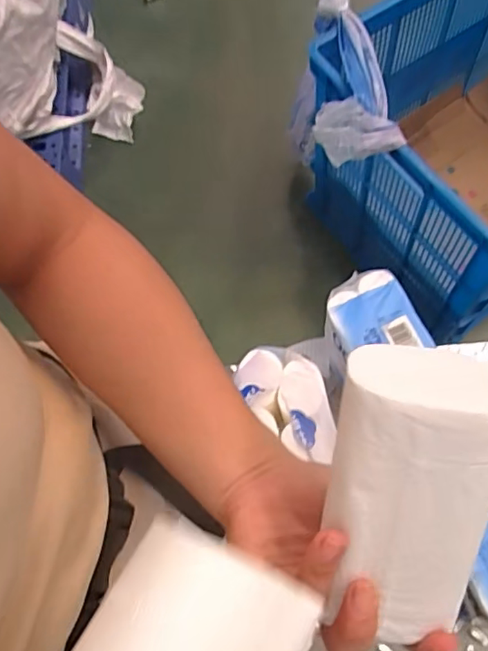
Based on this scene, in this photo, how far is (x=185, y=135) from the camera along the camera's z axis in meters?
1.608

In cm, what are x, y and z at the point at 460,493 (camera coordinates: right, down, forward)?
(8.9, 6.8, 21.1)

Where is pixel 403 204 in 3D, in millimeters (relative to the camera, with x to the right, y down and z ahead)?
(323, -239, 1059)

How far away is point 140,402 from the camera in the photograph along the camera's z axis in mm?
329

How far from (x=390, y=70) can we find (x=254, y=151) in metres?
0.470

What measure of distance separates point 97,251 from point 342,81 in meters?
0.832

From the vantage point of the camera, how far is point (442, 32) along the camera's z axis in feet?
3.878

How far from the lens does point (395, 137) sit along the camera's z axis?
914 millimetres

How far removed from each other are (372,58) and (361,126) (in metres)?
0.126

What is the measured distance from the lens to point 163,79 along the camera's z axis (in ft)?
5.345

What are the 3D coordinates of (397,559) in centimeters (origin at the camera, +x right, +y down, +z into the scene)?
(6.8, 10.0, 22.6)

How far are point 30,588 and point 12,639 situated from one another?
0.022 meters

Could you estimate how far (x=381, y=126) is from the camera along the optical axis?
91.7 centimetres

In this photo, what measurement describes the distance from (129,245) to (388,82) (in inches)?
42.61

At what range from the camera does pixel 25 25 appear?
1.253m

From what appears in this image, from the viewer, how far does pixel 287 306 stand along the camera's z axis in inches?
56.04

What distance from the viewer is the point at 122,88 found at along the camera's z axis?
1582mm
